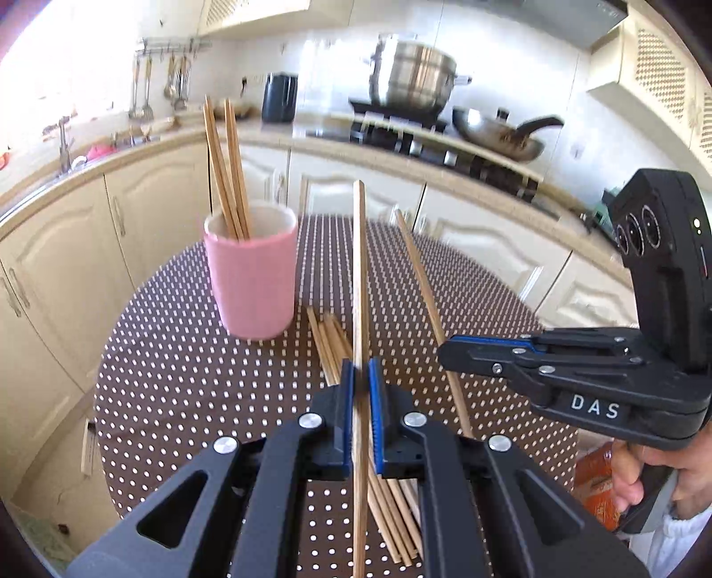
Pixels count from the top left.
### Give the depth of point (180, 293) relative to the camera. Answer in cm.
roughly 29 cm

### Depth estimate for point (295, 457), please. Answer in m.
roughly 0.06 m

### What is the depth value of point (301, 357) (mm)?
roughly 260 mm

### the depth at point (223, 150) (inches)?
roughly 32 in

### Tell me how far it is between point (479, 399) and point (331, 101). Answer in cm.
roughly 142 cm

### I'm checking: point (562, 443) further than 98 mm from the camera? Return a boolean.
true

